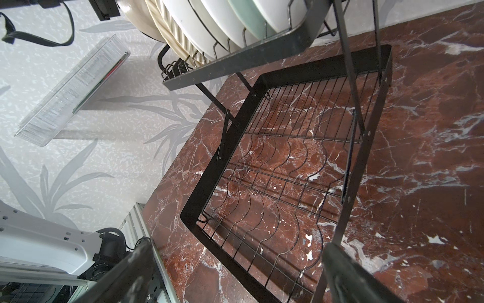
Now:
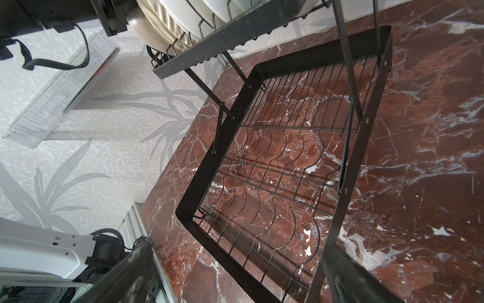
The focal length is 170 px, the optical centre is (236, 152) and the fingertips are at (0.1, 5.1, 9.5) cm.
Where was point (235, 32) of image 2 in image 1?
[249, 57]
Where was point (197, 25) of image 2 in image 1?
[211, 46]
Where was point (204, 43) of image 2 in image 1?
[217, 63]
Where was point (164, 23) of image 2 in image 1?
[179, 42]
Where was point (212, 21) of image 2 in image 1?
[227, 44]
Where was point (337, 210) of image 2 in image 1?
[340, 218]
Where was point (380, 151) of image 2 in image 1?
[379, 162]
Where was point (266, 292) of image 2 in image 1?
[269, 294]
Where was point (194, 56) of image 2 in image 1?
[206, 74]
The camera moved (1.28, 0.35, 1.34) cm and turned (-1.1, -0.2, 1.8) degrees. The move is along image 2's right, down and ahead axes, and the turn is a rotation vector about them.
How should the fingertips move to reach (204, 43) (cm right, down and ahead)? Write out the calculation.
In image 1: (217, 63)
Lens distortion: small, but non-square pixels can throw off triangulation
Depth by eye ≈ 15.9 cm
Right of the camera ≈ -3.0 cm
Down from the camera ≈ -9.5 cm
From the fingertips = (right, down, depth) − fingertips = (-3.0, -9.5, 15.9) − (0.1, 5.1, 9.5) = (-3.1, -14.6, 6.4) cm
If I closed now, would that point be between the fingertips? no
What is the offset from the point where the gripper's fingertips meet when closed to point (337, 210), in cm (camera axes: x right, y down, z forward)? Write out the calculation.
In image 1: (340, 218)
Lens distortion: small
Corrected for the turn = (340, 218) rotated by (1.1, 0.2, -1.8) degrees = (342, 211)
Shift in x = 342 − 337 = 5 px, too small to triangulate
Depth by eye ≈ 19.6 cm
Right of the camera ≈ 11.6 cm
Down from the camera ≈ 6.2 cm
From the fingertips = (right, down, depth) − fingertips = (11.6, 6.2, 19.6) − (0.1, 5.1, 9.5) = (11.5, 1.1, 10.1) cm
If I closed now, would that point be between the fingertips? no
